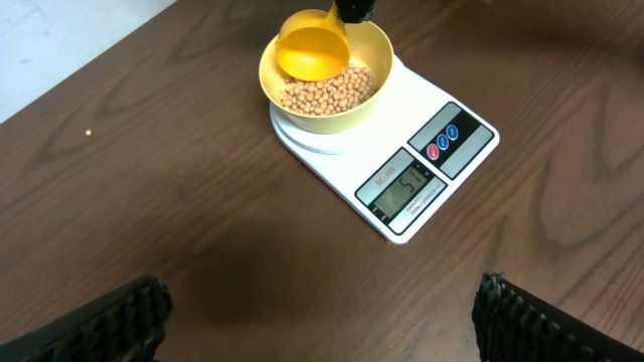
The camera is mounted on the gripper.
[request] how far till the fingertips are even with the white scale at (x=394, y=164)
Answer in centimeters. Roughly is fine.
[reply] about 21 cm
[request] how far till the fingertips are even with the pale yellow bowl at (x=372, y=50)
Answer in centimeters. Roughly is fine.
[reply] about 26 cm
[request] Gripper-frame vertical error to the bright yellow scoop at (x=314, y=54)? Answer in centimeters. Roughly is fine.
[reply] up: 5 cm
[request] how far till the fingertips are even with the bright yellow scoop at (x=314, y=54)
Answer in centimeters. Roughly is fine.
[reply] about 24 cm
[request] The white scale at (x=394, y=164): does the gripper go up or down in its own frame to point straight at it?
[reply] down
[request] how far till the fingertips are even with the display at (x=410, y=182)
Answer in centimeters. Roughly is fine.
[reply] about 20 cm
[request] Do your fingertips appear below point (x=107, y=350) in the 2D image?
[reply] no
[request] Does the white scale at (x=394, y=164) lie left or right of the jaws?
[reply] right
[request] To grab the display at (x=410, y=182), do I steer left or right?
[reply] right
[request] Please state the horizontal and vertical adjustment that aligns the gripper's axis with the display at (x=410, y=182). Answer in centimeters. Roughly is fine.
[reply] right: 8 cm; down: 6 cm
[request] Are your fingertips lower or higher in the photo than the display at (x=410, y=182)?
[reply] lower
